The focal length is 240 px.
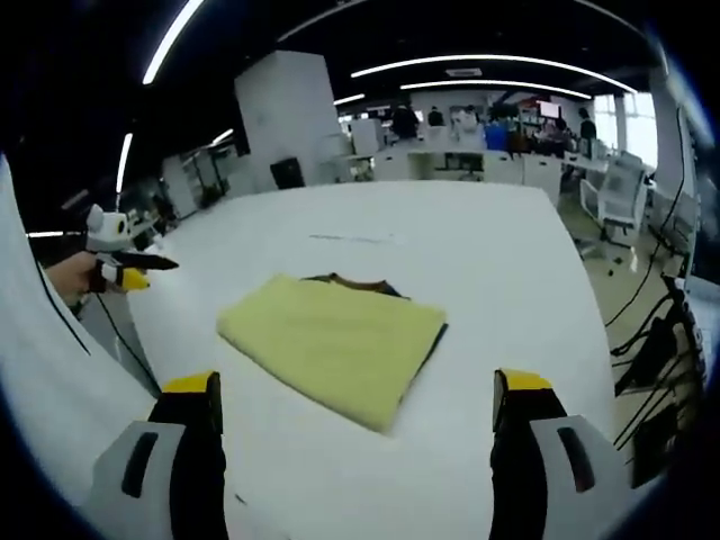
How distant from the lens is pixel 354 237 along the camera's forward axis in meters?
0.64

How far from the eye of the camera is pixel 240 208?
140.5 cm

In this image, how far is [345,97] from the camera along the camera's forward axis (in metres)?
4.43

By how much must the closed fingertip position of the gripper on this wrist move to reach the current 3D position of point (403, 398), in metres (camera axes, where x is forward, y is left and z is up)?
(0.120, -0.043, -0.095)

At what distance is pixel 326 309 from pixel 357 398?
0.17 metres

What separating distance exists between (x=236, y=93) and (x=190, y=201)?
2.94 m

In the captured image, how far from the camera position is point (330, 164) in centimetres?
306.7

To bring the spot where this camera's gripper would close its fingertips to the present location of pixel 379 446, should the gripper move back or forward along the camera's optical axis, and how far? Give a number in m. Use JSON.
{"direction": "forward", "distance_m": 0.074}

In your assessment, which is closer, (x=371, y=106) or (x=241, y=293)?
(x=241, y=293)

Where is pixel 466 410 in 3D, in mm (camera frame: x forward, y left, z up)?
(213, -122, -156)

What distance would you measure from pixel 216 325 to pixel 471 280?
1.668 feet

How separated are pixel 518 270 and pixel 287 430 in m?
0.47

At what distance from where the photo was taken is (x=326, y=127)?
3.12 m

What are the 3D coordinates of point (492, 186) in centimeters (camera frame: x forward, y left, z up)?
(84.0, -56.8, 35.4)

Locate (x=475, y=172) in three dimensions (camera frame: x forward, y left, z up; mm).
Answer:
(3593, -2095, 1731)

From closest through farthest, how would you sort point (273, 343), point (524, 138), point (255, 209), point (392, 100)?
1. point (273, 343)
2. point (255, 209)
3. point (524, 138)
4. point (392, 100)

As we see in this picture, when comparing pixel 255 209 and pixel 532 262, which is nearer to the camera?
pixel 532 262

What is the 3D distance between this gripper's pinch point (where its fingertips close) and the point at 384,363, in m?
0.18

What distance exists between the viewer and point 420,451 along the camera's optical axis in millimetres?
186

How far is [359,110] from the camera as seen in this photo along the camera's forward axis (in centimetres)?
457.4

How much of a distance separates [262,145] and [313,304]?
11.387 ft

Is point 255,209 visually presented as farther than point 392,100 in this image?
No

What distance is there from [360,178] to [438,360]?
335.2 cm

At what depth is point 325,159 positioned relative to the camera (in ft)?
8.97

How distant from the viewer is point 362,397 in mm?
258

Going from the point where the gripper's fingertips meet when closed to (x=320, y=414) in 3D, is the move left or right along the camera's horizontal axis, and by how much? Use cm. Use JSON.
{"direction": "left", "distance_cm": 5.5}

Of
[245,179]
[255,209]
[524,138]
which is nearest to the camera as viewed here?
[255,209]
